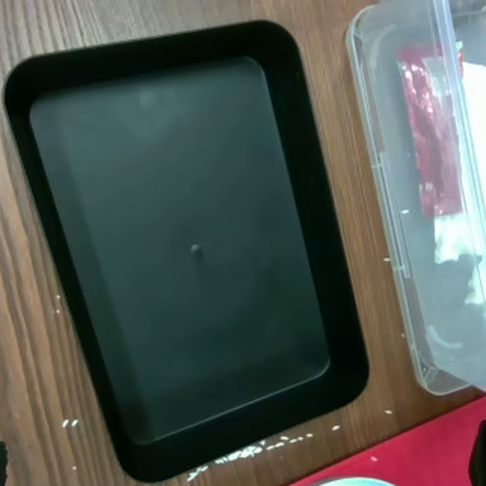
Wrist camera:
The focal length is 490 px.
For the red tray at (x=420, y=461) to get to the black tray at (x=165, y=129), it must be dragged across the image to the left.
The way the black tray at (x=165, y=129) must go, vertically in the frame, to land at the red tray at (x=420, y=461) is down.
